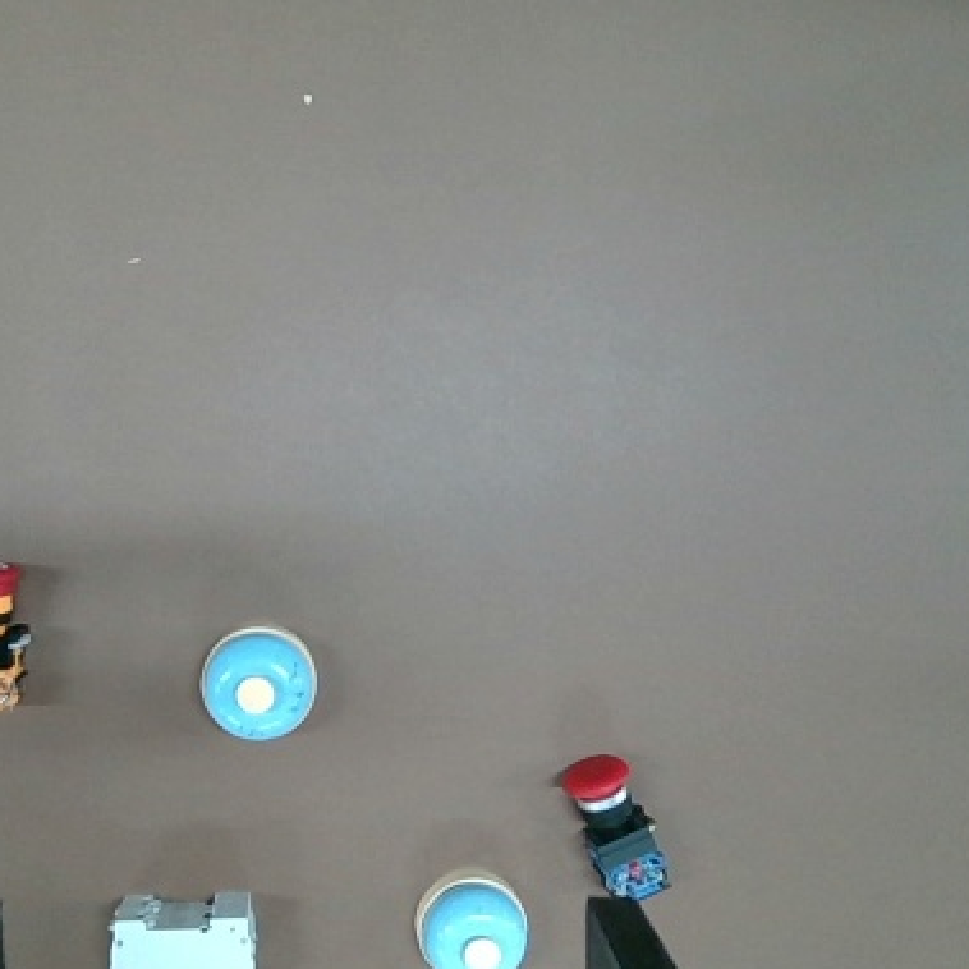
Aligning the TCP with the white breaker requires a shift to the left.
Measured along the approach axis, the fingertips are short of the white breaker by 354mm.
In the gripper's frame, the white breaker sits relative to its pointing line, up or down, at 200mm down.
